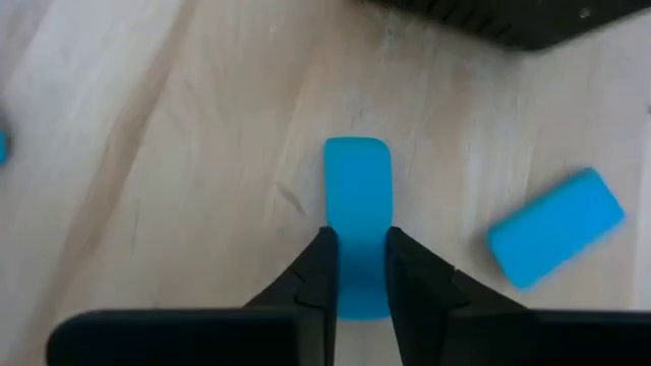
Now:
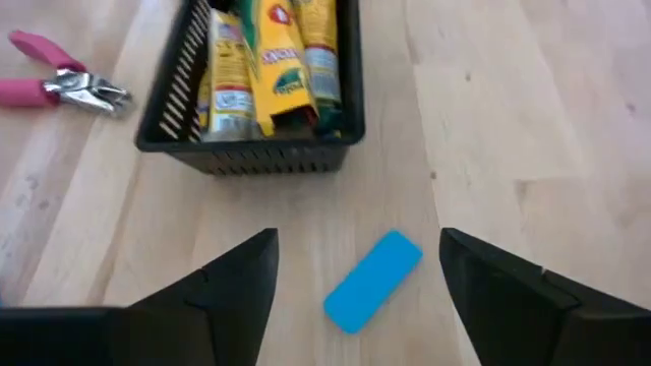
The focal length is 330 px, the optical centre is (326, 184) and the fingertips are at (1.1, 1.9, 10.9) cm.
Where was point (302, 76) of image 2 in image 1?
out of view
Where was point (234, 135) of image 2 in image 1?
out of view
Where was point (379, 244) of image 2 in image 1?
[571, 182]
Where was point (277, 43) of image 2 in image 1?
out of view
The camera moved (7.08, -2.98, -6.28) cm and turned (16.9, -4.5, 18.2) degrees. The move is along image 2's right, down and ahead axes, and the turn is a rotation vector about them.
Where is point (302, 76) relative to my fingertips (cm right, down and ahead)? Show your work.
Same point in image 1: out of view, so can't triangulate
Estimated depth ≈ 16.7 cm
Right of the camera = (x - centre x) × depth / focal length = (302 - 326) × 16.7 / 330 = -1.2 cm
Down from the camera = (y - centre y) × depth / focal length = (76 - 184) × 16.7 / 330 = -5.5 cm
From the fingertips = (right, down, depth) - fingertips = (-1.2, -5.5, 16.7) - (1.1, 1.9, 10.9) = (-2.3, -7.4, 5.8) cm
Between the fingers? no
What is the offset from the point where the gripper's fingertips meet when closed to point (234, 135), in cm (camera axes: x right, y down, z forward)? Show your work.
Same point in image 1: out of view, so can't triangulate
Estimated depth ≈ 16.8 cm
Right of the camera = (x - centre x) × depth / focal length = (234 - 326) × 16.8 / 330 = -4.7 cm
Down from the camera = (y - centre y) × depth / focal length = (135 - 184) × 16.8 / 330 = -2.5 cm
From the fingertips = (right, down, depth) - fingertips = (-4.7, -2.5, 16.8) - (1.1, 1.9, 10.9) = (-5.8, -4.4, 5.9) cm
Between the fingers? no
